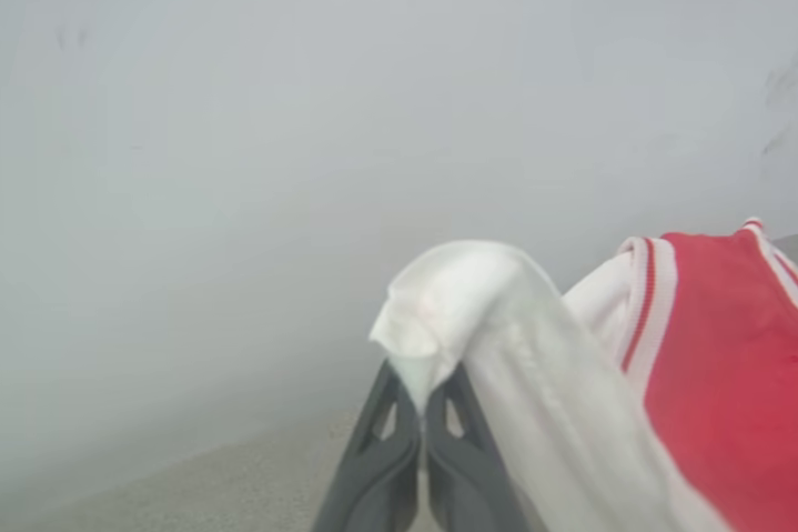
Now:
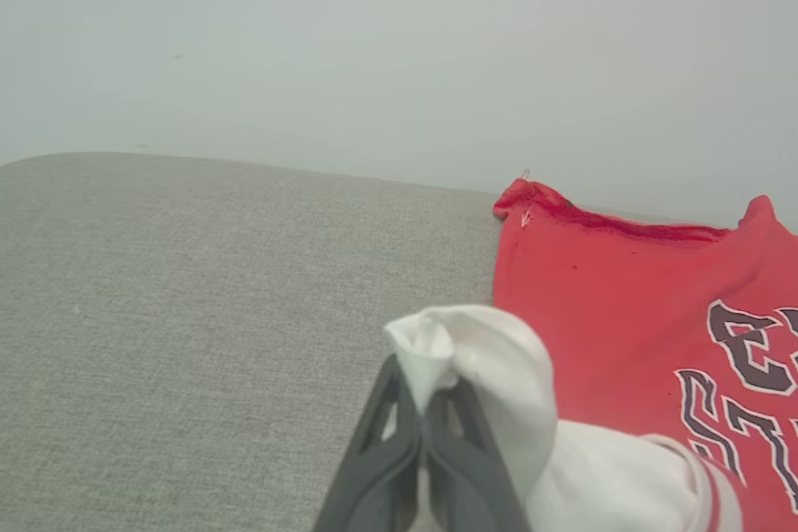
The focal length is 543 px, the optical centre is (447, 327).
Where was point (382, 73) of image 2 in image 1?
[118, 312]
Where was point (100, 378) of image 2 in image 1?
out of view
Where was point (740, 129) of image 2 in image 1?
[556, 217]
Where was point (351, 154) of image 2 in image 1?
[124, 401]
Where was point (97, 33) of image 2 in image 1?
out of view
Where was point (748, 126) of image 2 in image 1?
[563, 211]
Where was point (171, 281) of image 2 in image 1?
out of view
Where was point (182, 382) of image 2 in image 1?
out of view
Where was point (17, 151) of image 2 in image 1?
out of view
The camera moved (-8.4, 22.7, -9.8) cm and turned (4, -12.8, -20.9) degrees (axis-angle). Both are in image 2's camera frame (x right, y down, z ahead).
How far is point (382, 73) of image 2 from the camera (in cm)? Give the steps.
Match in image 1: (118, 312)
Lens distortion: small
Corrected for the turn = (118, 312) rotated by (-4, 12.8, 20.9) degrees = (282, 265)
Parallax in y = 265 - 73 = 192 px
Pixels from centre = 265 - 327 = -62 px
Depth = (focal length × move down - pixels from centre × move ahead) / parallax = (543 × 22.7 - (-62) × (-9.8)) / 192 = (12326.1 - 607.6) / 192 = 11718.5 / 192 = 61.0 cm
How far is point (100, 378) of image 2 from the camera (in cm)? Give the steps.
Match in image 1: out of view, so can't triangulate
Depth by eye ≈ 24.5 cm
